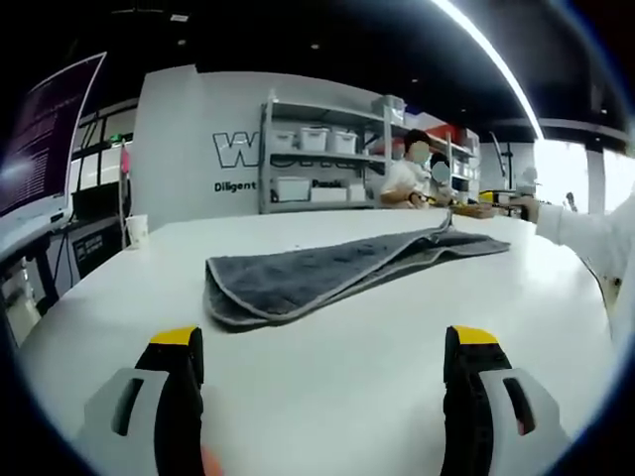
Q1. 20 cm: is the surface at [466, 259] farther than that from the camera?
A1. yes

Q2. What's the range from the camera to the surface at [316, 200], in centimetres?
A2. 242.4 cm

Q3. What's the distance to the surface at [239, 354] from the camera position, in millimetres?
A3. 145 mm

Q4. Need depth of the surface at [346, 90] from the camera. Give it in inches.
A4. 106.4 in

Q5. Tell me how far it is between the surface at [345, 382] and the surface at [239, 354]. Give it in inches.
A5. 3.5 in

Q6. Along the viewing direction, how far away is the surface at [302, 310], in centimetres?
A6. 20.6 cm

